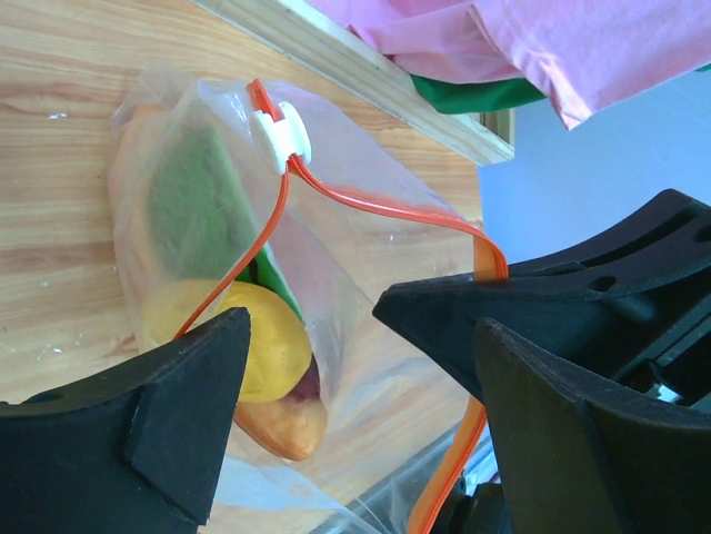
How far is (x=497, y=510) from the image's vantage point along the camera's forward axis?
1.308 ft

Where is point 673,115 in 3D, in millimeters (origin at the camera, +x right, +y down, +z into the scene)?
(377, -188, 519)

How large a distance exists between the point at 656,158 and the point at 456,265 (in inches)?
11.01

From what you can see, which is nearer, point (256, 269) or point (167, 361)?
point (167, 361)

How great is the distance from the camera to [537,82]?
0.31m

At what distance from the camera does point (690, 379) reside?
13.9cm

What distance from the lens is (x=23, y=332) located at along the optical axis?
0.25 metres

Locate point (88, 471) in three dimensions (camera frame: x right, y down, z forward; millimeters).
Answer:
(-41, 30, 64)

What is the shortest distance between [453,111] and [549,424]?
41.1 centimetres

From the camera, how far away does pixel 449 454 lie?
19.8 centimetres

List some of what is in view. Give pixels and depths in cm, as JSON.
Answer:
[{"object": "round yellow fruit", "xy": [268, 346], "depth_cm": 22.3}]

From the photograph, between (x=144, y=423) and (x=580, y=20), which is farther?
(x=580, y=20)

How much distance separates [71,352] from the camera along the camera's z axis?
0.26 m

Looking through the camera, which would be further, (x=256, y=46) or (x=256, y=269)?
(x=256, y=46)

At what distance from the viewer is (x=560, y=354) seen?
0.517 feet

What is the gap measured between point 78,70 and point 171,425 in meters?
0.28

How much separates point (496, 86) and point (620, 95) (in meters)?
0.12

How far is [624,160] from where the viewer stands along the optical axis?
560mm
